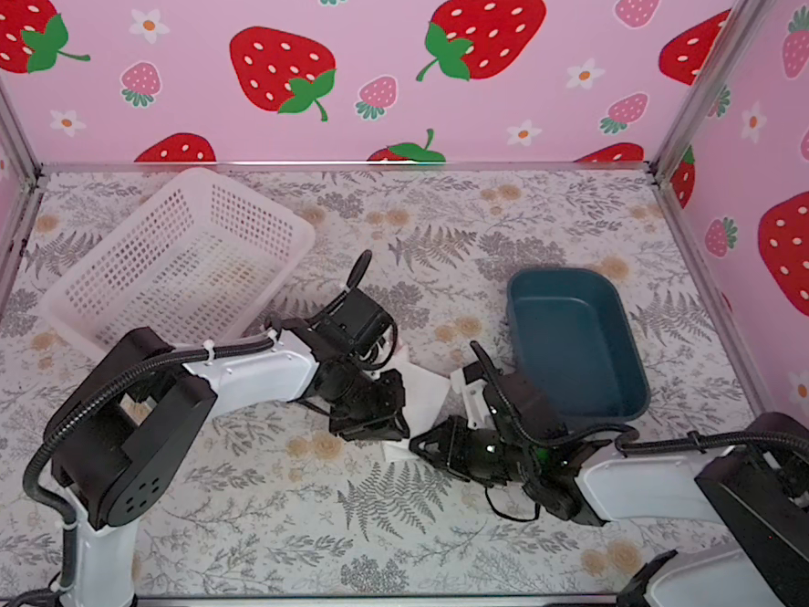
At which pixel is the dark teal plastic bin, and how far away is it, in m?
(572, 331), 1.010 m
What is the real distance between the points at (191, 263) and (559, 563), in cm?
67.3
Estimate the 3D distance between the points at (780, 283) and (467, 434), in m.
0.54
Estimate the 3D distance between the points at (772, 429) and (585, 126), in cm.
80.5
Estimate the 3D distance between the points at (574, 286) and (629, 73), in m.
0.40
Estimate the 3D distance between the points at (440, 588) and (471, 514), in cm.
9.7
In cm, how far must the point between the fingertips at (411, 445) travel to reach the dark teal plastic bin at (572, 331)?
31.5
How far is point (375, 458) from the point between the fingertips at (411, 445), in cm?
5.2
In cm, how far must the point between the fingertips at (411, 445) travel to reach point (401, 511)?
8.6
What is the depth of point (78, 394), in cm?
52.9
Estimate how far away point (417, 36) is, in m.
1.08
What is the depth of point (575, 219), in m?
1.16
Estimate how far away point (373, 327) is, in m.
0.78
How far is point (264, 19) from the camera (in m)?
1.06
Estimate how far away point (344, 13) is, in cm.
104.4
